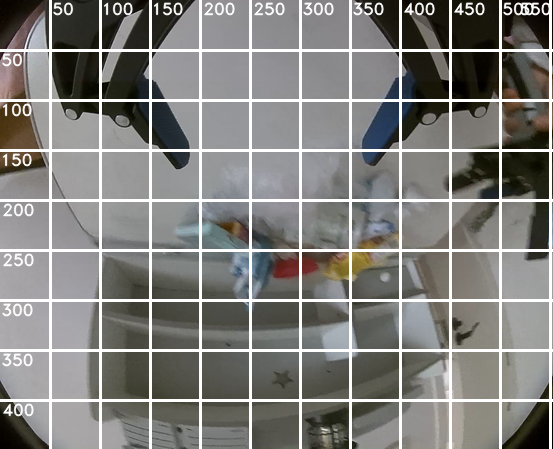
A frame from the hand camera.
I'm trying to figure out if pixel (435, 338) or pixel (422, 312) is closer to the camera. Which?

Pixel (435, 338)

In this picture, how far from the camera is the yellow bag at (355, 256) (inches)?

Roughly 15 inches

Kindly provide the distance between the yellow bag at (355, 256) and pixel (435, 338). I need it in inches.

Roughly 14 inches

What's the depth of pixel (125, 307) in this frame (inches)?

Roughly 16 inches

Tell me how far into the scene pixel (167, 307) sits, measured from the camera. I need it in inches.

Roughly 19 inches

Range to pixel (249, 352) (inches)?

Roughly 17 inches

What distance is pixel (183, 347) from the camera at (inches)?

Roughly 16 inches

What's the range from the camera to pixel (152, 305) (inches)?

Roughly 18 inches

